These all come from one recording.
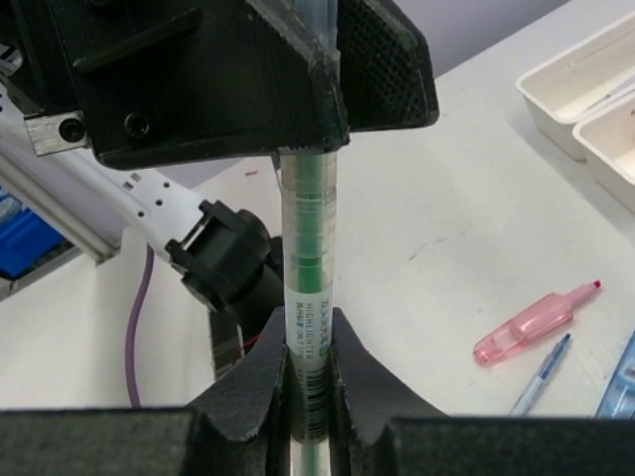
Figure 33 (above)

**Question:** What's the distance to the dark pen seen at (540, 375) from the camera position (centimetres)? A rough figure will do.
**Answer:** 39 centimeters.

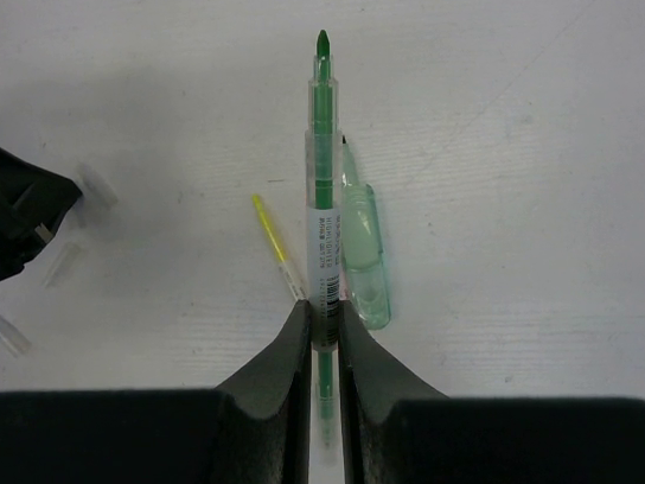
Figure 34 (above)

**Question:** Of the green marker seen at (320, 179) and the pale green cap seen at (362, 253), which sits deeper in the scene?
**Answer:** The pale green cap.

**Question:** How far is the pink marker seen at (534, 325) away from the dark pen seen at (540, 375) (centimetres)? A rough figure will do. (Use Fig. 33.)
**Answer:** 4 centimeters.

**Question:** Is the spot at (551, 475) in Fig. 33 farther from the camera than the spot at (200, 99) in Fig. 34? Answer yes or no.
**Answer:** No.

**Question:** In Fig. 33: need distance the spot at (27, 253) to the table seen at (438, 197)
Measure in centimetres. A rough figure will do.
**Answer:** 81 centimeters.

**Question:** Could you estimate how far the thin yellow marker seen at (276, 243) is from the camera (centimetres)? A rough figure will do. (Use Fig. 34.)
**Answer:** 28 centimeters.

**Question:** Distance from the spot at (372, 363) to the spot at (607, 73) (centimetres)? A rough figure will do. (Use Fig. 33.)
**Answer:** 56 centimeters.

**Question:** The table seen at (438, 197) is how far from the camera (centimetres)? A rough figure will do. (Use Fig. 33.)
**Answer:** 56 centimeters.

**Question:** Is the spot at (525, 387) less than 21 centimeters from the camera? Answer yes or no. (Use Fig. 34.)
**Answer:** No.

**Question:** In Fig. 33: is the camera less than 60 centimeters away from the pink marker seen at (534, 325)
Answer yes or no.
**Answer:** Yes.

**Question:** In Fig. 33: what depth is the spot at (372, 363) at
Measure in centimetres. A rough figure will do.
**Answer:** 10 centimeters.

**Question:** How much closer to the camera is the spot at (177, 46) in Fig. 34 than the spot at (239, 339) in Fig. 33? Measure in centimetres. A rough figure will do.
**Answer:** 27 centimeters.

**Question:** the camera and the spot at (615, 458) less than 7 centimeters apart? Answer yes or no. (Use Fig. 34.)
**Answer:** Yes.

